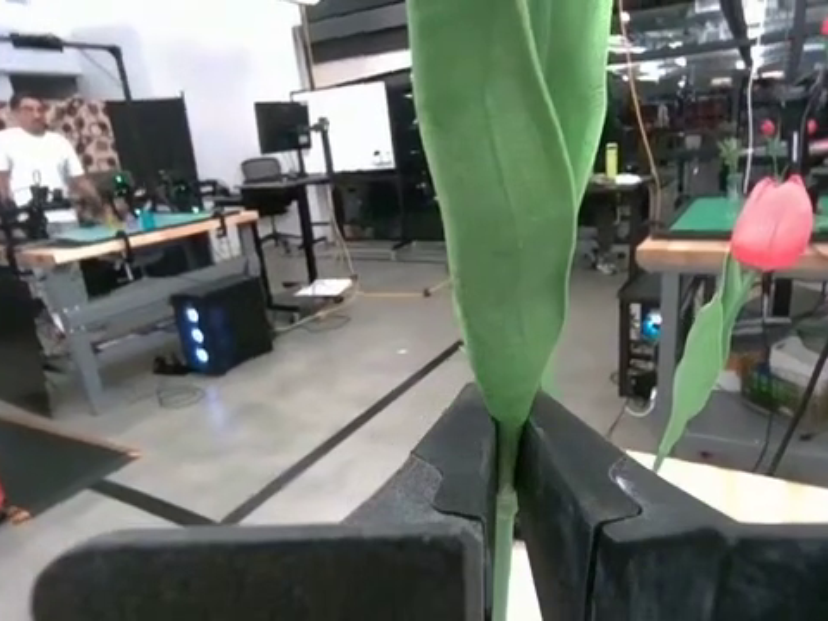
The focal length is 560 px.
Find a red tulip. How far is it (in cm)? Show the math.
Location: (775, 226)
Endpoints: (759, 270), (790, 178)
Span in pixels = sqrt((790 - 759)^2 + (270 - 178)^2) = 97 px
True span ≈ 4.8 cm
Distance from the camera = focal length * true span / span in pixels = 560 * 4.8 / 97 = 27.7 cm
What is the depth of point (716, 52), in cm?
396.0
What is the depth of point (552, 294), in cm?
8.3
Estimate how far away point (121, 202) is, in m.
3.215
